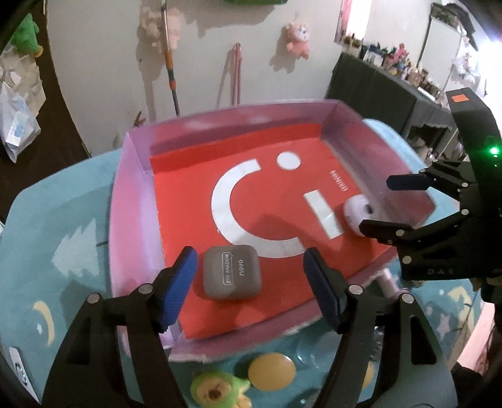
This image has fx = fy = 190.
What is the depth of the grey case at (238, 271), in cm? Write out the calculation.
Actual size ≈ 4.7 cm
Edges: (203, 274), (260, 270)
Size in the image = √((260 - 203)² + (274 - 270)²) = 57 px
Depth = focal length · actual size / size in the image = 190 · 4.7 / 57 = 15.7 cm
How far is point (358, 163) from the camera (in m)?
0.266
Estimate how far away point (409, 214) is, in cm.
19.2
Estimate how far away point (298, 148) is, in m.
0.273
